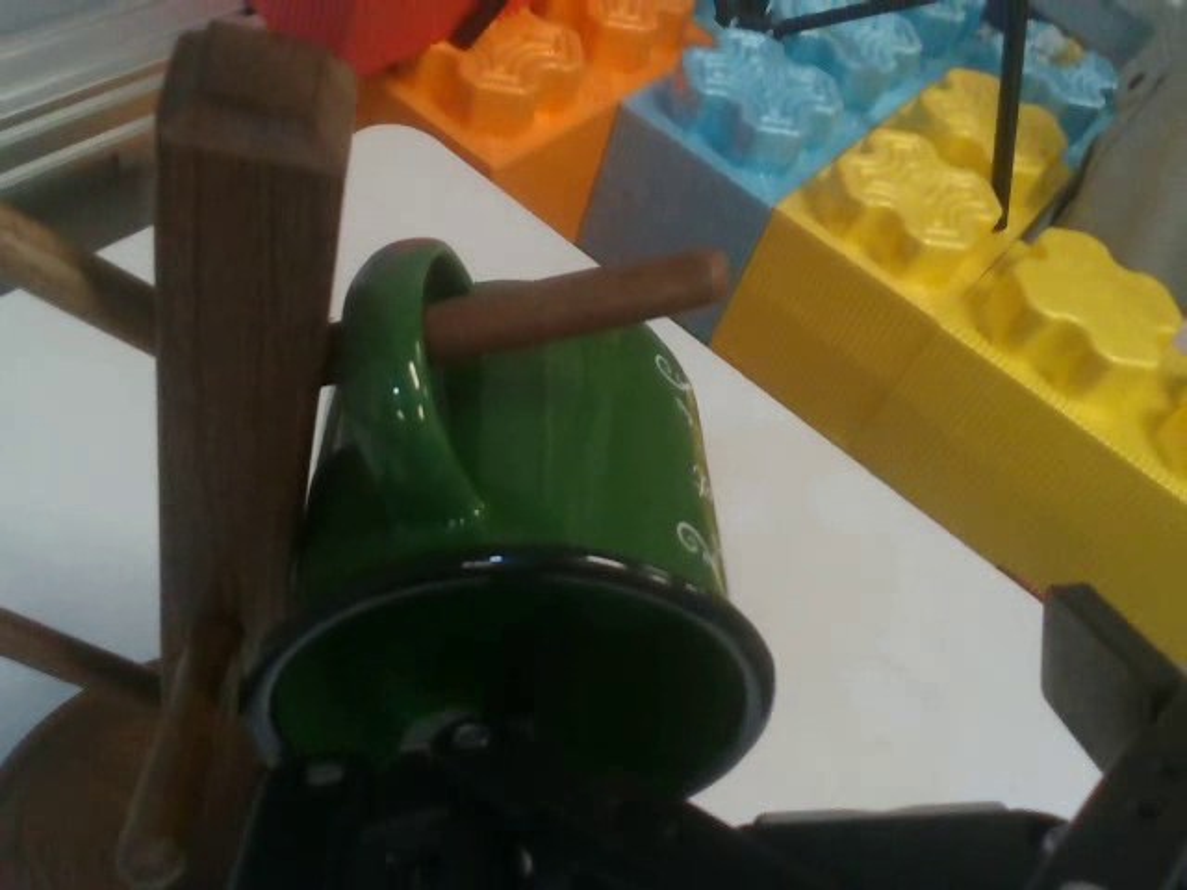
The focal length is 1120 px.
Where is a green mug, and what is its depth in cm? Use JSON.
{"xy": [512, 551], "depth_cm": 16.9}
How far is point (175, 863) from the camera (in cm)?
16.3
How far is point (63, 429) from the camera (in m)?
0.457
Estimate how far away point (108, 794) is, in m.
0.357
